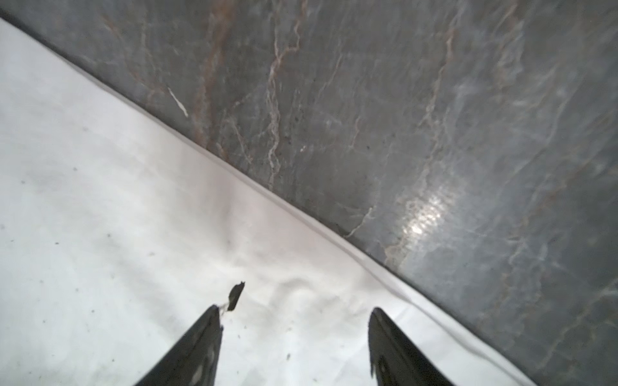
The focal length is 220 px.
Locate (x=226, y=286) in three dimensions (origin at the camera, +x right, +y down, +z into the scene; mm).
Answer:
(-42, 52, 130)

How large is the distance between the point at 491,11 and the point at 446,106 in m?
0.032

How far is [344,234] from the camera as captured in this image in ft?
0.360

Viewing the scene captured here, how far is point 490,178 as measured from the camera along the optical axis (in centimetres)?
9.3

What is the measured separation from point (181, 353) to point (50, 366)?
0.722ft

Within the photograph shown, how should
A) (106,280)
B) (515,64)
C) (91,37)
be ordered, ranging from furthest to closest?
(106,280), (91,37), (515,64)

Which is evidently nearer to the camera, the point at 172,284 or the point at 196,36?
the point at 196,36

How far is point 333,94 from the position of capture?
96 mm

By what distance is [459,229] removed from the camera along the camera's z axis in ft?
0.327

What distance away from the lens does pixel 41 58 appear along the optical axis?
0.116m

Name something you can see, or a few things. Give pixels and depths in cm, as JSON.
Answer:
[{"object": "small dark scrap", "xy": [236, 296], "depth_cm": 13.0}, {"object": "cloth", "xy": [100, 234], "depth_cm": 13.6}]

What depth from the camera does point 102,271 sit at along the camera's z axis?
14.3 centimetres

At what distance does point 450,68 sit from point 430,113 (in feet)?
0.055

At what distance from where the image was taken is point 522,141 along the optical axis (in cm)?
8.8

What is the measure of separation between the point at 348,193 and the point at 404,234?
33 mm

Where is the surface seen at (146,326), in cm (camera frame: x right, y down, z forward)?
(-10.3, 8.6, 14.8)

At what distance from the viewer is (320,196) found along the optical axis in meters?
0.107

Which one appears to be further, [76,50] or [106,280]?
[106,280]
